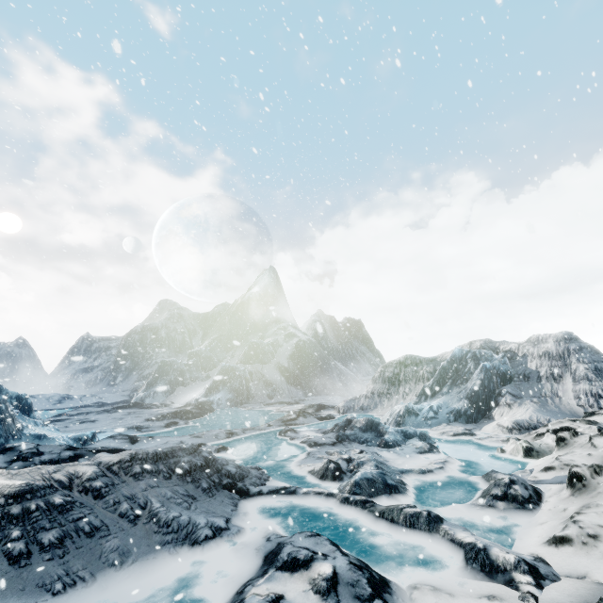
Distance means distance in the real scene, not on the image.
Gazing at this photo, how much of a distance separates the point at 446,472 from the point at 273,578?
7.83 m

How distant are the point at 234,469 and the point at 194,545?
3.42 meters

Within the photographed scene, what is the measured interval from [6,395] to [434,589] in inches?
986

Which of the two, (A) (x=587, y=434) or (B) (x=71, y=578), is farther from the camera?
(A) (x=587, y=434)

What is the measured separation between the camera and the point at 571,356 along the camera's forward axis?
19328 millimetres

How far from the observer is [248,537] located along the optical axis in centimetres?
688

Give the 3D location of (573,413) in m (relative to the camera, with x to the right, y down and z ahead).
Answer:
(15.09, 6.20, 16.73)

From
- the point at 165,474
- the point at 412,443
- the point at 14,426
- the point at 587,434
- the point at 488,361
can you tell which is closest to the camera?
the point at 165,474

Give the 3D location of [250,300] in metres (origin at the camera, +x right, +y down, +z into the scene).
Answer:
(-12.89, -0.35, 75.69)

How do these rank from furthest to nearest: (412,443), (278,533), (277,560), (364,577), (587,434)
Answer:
(412,443) → (587,434) → (278,533) → (277,560) → (364,577)

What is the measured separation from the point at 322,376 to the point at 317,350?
6172mm

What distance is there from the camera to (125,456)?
29.1ft

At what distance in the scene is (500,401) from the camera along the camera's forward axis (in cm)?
1920

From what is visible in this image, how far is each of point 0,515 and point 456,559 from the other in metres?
9.02

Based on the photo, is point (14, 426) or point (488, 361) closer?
point (14, 426)

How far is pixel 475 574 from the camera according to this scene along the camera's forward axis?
5145 mm

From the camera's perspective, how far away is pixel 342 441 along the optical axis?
14.9 m

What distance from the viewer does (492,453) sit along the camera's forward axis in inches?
523

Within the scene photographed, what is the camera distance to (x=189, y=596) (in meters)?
5.25

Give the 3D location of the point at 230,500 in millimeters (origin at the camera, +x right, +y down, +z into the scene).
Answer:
(-1993, 5582, 8445)

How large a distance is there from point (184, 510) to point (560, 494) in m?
9.55

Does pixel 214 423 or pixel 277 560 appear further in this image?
pixel 214 423

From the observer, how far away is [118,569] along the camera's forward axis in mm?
5766
